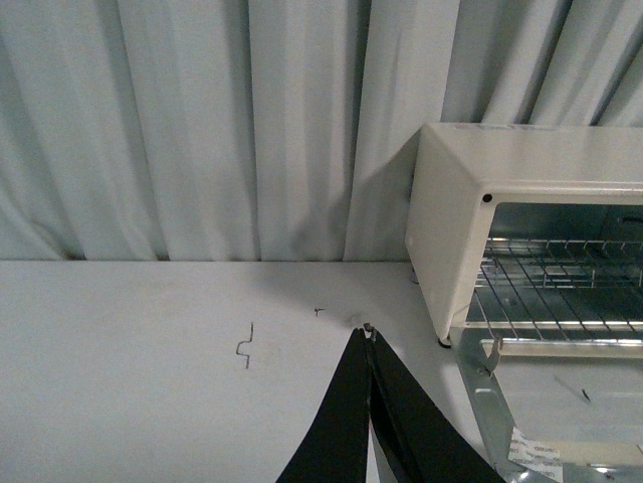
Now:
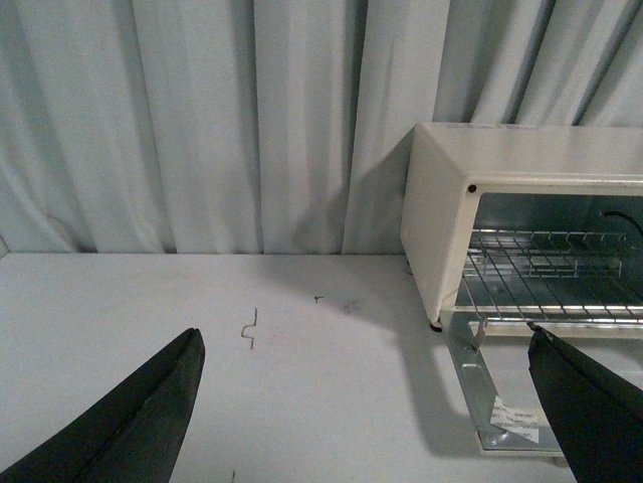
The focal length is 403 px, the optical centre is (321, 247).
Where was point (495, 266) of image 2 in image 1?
[507, 276]
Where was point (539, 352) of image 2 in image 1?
on the gripper
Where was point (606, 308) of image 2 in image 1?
[628, 323]
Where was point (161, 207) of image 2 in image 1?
[152, 213]
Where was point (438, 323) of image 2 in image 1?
[448, 341]
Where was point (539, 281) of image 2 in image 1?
[554, 292]
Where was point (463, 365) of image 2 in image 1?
[476, 390]
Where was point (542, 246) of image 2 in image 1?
[557, 254]
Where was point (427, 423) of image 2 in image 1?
hidden
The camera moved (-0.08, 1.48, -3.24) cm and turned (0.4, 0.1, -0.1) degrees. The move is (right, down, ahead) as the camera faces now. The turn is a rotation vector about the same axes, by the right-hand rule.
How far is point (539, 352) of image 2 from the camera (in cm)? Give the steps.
In image 1: it moves with the camera, so can't triangulate
Estimated depth ≈ 9.4 cm
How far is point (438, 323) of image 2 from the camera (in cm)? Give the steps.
In image 1: (448, 341)
Lens distortion: small
Without the rotation = (448, 341) rotated by (-0.4, -0.1, 0.1) degrees = (447, 344)
Parallax in y = 344 - 323 = 21 px
Pixels from centre = 344 - 247 = 97 px
Depth = (focal length × move down - pixels from centre × move ahead) / parallax = (403 × 1.48 - 97 × (-3.24)) / 21 = (596.44 - (-314.28)) / 21 = 910.72 / 21 = 43.4 cm
